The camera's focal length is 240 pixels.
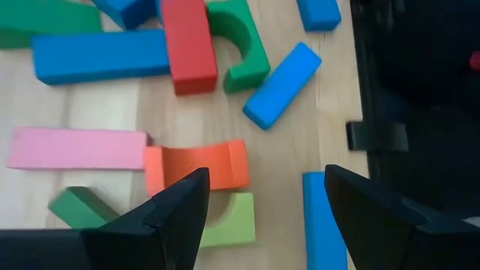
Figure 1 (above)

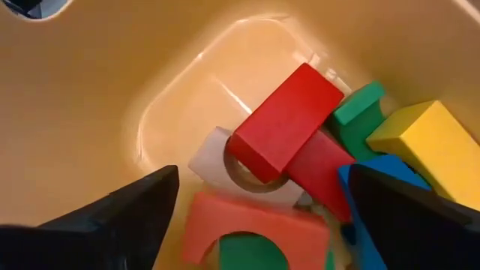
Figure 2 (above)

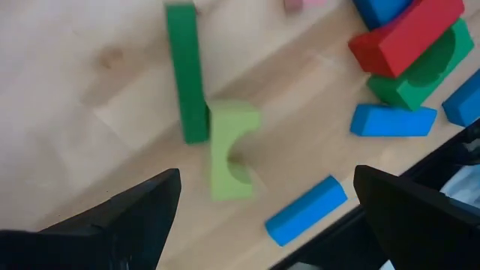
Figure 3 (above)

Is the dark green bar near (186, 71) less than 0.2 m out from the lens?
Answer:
yep
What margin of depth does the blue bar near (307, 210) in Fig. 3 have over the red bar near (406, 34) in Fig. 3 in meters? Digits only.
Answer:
0.062
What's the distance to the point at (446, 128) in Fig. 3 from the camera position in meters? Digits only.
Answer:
0.236
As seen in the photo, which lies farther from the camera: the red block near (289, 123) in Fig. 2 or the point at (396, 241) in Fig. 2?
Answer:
red block near (289, 123) in Fig. 2
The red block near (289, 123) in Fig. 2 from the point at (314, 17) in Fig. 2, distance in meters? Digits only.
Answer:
0.075
